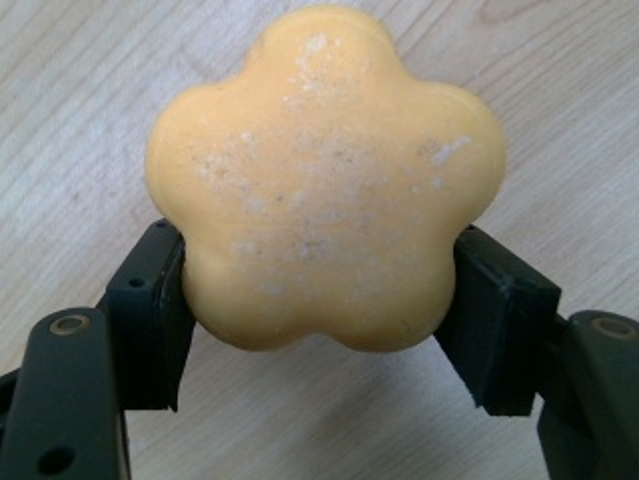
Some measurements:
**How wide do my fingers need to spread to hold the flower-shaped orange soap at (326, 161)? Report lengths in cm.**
Best guess: 5 centimeters.

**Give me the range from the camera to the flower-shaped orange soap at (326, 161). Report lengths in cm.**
6 centimeters from the camera.

